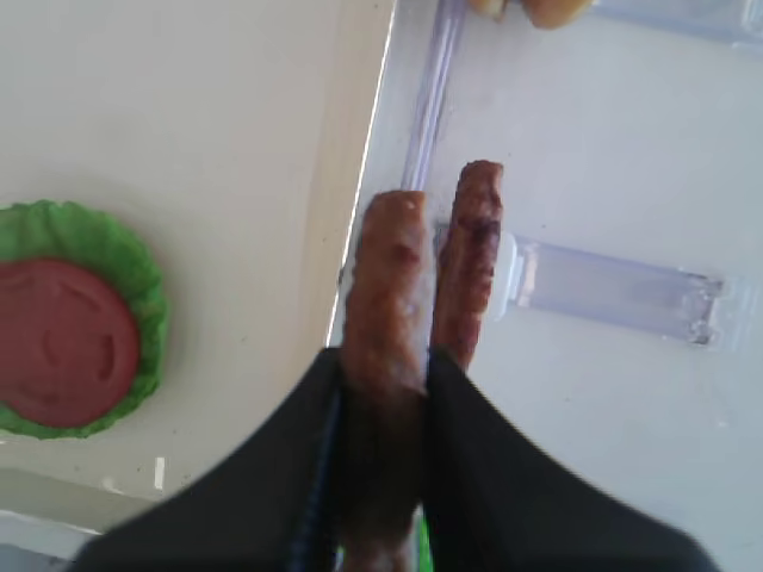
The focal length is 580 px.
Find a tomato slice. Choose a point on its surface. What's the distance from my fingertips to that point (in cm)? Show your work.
Where the fingertips would meet: pixel (382, 387), depth ≈ 12.2 cm
Tomato slice: pixel (69, 339), depth ≈ 27.9 cm
Forward = object depth − fingertip depth = 27.9 − 12.2 = 15.7 cm
Right of the fingertips ≈ -14.9 cm
Down from the fingertips ≈ 0.9 cm
Distance = √(forward² + right² + down²) = √(15.7² + (-14.9)² + 0.9²) = 21.7 cm
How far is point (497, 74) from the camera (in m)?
0.287
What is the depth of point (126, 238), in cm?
28.2
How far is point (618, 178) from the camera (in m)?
0.288
